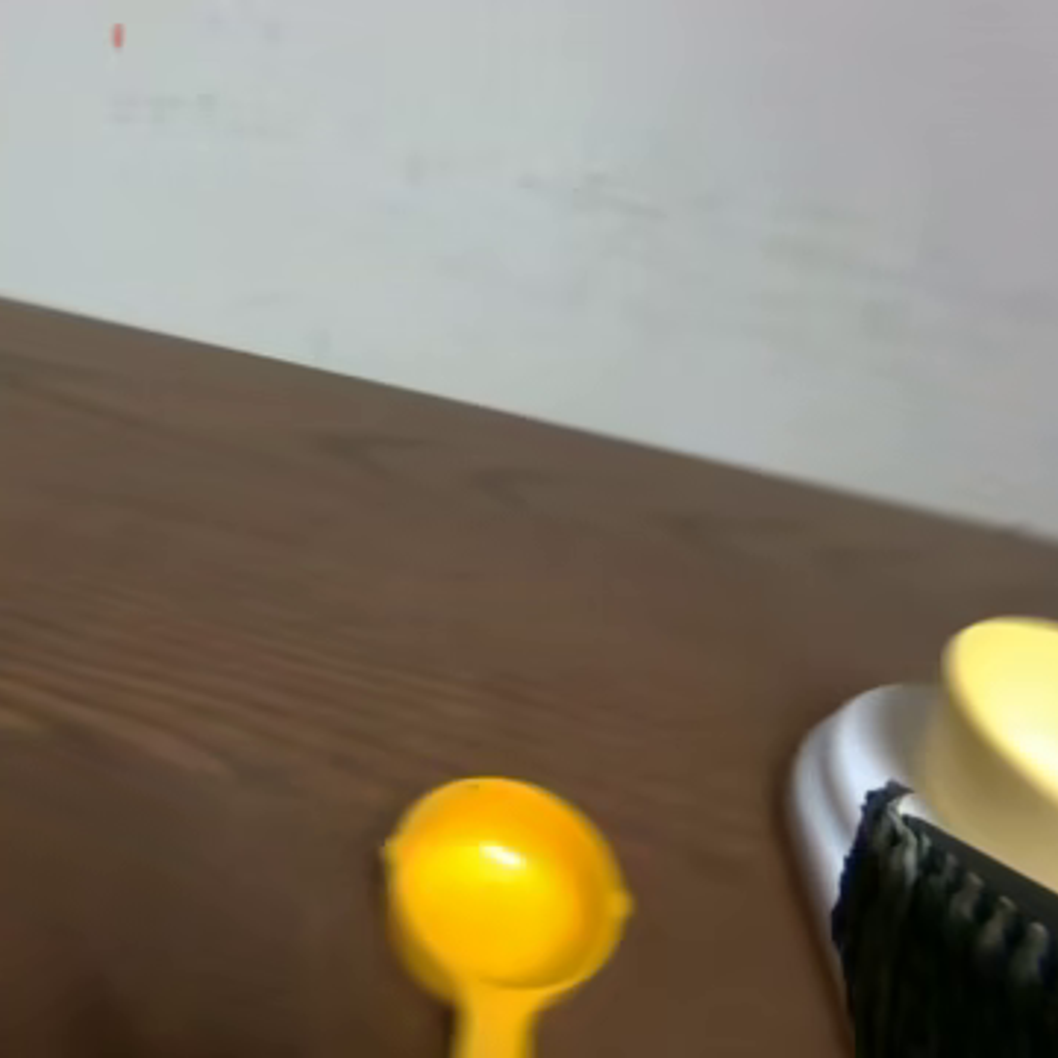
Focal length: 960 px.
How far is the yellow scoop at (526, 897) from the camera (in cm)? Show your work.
Real size ≈ 6.7 cm
Edges: (406, 963), (610, 852)
Apparent size = √((610 - 406)² + (963 - 852)²) = 232 px
Distance = focal length × real size / apparent size = 960 × 6.7 / 232 = 27.7 cm
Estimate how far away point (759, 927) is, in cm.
30.6
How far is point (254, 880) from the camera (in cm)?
28.1
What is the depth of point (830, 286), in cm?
56.8
